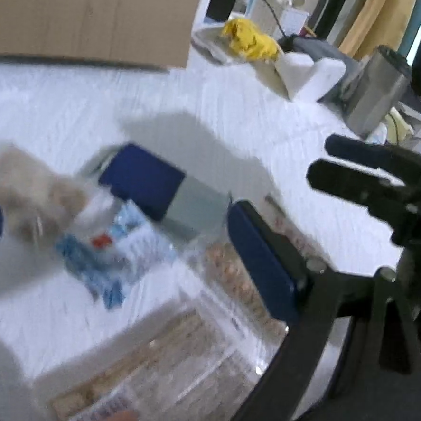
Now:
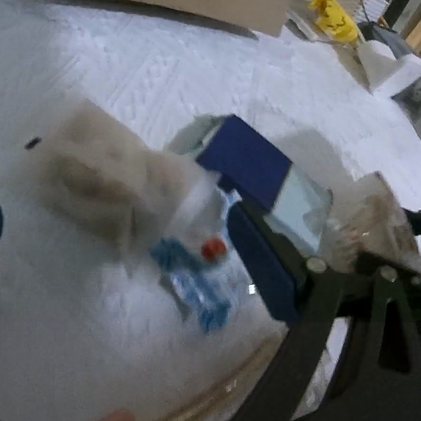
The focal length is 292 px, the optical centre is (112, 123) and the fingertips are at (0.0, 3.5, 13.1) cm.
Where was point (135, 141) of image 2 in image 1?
[44, 170]
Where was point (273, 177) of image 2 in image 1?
[167, 188]
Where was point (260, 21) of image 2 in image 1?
[166, 58]
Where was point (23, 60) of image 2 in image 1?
out of view
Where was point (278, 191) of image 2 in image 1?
[172, 198]
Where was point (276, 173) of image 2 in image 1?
[170, 184]
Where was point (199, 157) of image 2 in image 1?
[99, 178]
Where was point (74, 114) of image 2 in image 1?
[1, 154]
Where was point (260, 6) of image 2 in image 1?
[163, 46]
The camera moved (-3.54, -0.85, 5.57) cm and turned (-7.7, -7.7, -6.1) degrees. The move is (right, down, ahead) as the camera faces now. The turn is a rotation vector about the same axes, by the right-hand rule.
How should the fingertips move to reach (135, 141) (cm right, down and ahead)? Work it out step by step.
Match in image 1: (44, 170)
Lens distortion: small
Corrected for the turn = (44, 170) rotated by (7.7, 7.7, 6.1) degrees = (82, 125)
Parallax in x = 82 - 135 = -53 px
Pixels from centre = 82 - 112 = -30 px
Depth = (focal length * move right - pixels from centre * move ahead) / parallax = (292 * (-3.54) - (-30) * 5.57) / (-53) = (-1033.68 - (-167.1)) / (-53) = -866.58 / (-53) = 16.4 cm
Right of the camera = (x - centre x) * depth / focal length = (135 - 112) * 16.4 / 292 = 1.3 cm
Down from the camera = (y - centre y) * depth / focal length = (141 - 123) * 16.4 / 292 = 1.0 cm
From the fingertips = (right, down, depth) - fingertips = (1.3, 1.0, 16.4) - (0.0, 3.5, 13.1) = (1.3, -2.5, 3.3) cm
Between the fingers? no
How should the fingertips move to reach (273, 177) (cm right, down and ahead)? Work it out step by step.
Match in image 1: (167, 188)
Lens distortion: too large to triangulate
Depth by eye ~ 16.5 cm
Right of the camera ~ 10.4 cm
Down from the camera ~ 3.5 cm
From the fingertips = (right, down, depth) - fingertips = (10.4, 3.5, 16.5) - (0.0, 3.5, 13.1) = (10.4, 0.0, 3.4) cm
Between the fingers? no
